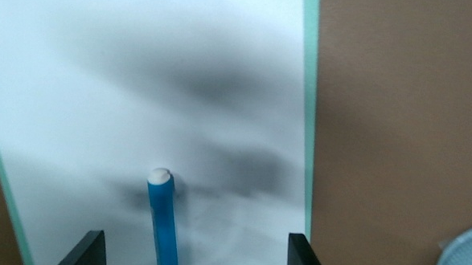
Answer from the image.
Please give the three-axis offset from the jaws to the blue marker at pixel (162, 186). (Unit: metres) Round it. 0.03 metres to the left, 0.02 metres up and 0.04 metres forward.
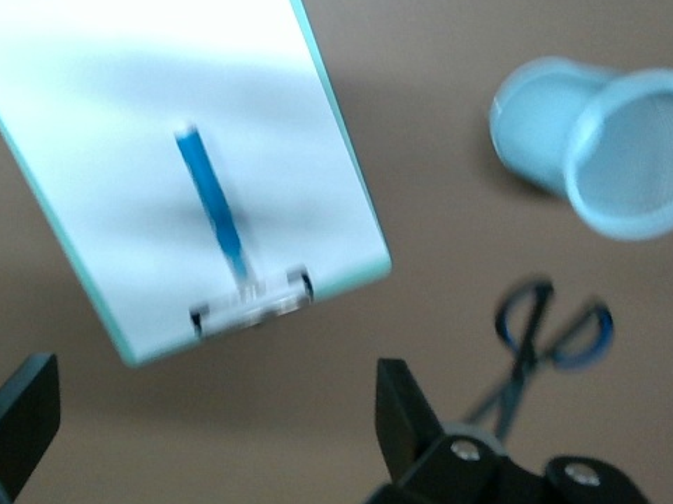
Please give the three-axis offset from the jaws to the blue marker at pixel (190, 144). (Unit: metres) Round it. 0.03 metres to the left, 0.06 metres up and 0.22 metres forward.
